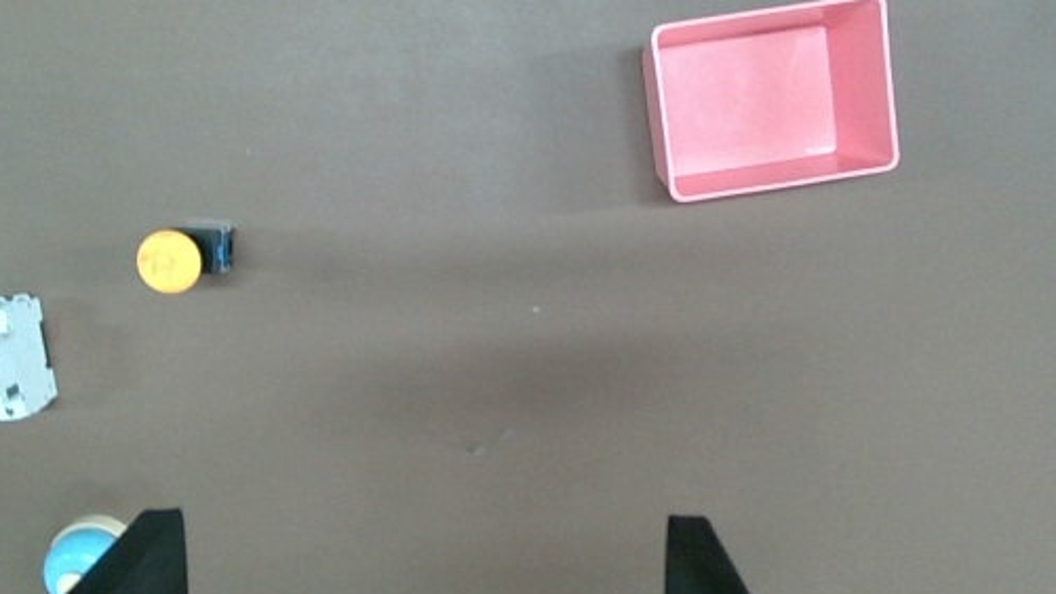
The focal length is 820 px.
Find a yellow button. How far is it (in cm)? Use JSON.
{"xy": [167, 258], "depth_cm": 49.5}
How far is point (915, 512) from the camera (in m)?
0.607
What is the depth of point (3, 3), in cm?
54.9
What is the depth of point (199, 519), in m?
0.601
